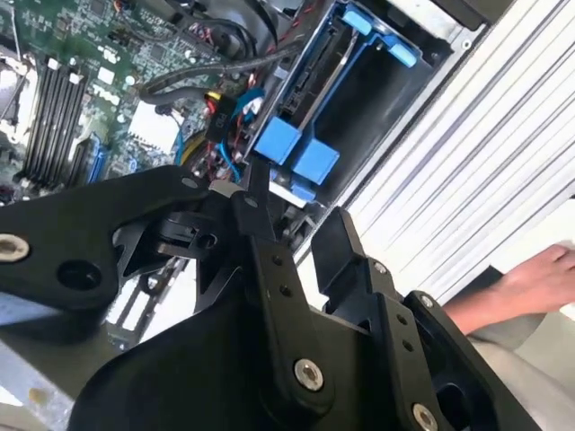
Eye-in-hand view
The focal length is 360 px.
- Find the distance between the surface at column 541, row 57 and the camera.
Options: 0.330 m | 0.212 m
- 0.330 m
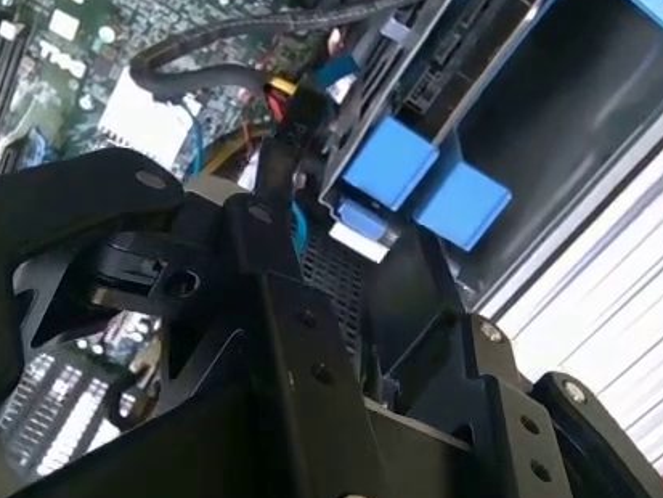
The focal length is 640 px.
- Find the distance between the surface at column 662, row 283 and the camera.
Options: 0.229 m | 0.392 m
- 0.392 m
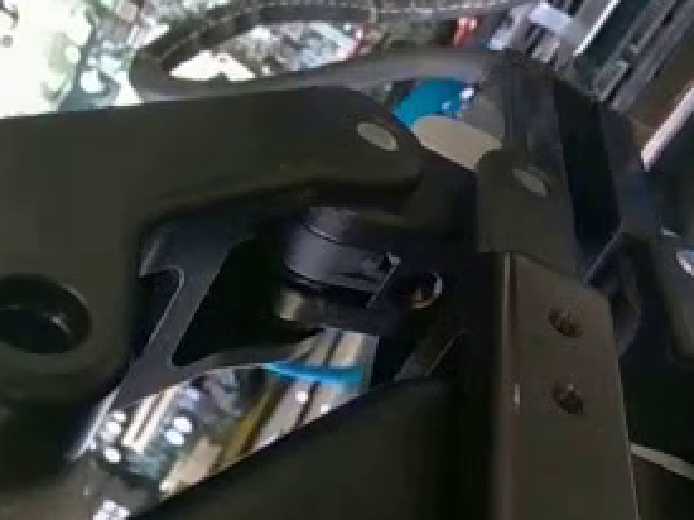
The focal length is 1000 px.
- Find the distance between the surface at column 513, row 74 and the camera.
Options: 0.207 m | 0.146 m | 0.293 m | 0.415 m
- 0.146 m
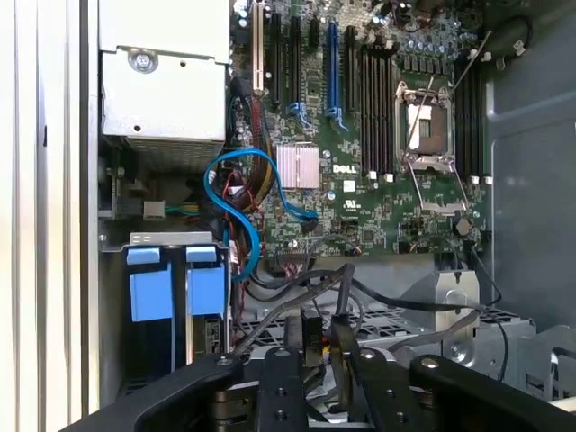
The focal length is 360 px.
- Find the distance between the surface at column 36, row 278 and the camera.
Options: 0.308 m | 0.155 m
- 0.308 m
